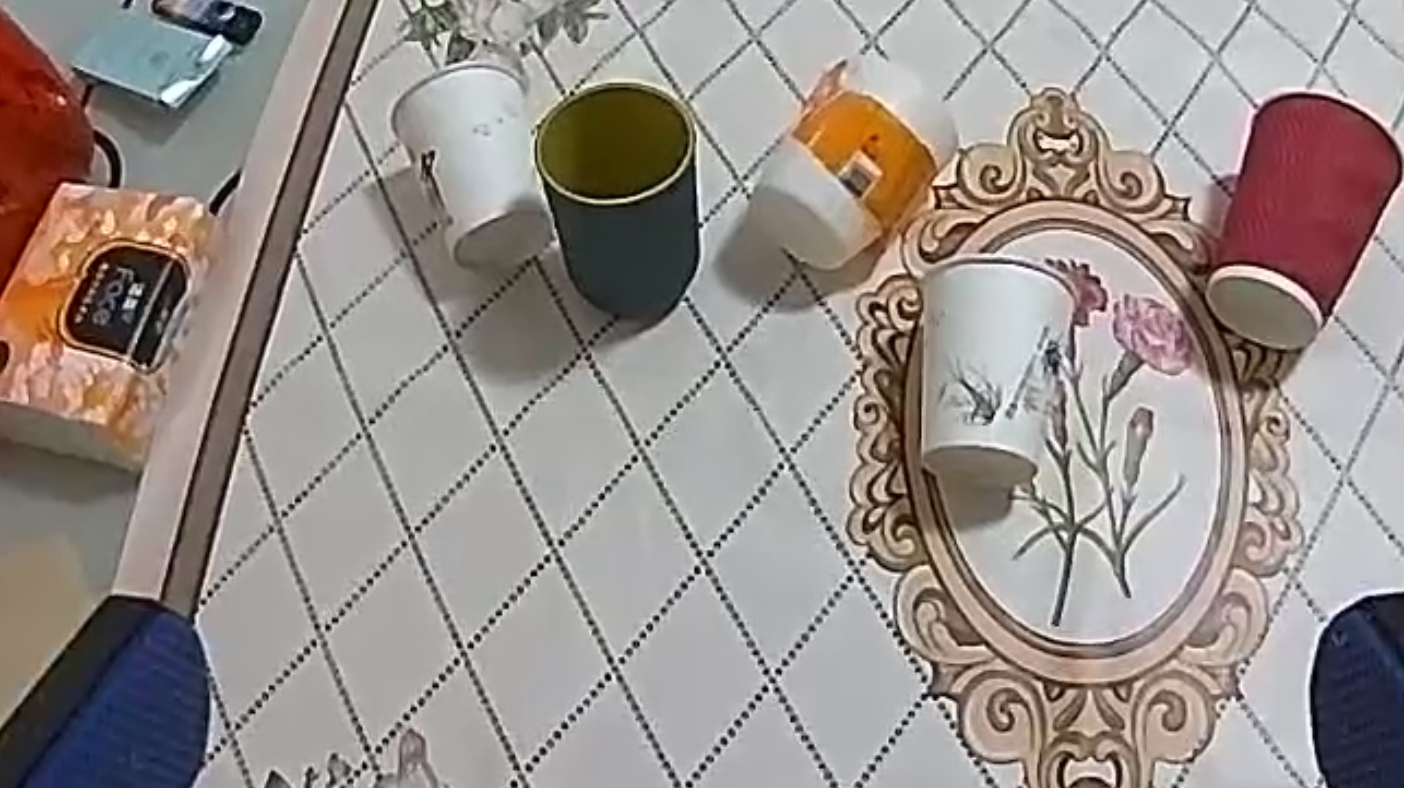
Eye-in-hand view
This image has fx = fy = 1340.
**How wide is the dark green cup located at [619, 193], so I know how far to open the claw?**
66 millimetres

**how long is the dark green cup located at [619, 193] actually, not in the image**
121 millimetres

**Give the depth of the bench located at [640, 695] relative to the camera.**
551 millimetres

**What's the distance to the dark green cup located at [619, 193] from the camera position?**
639 millimetres

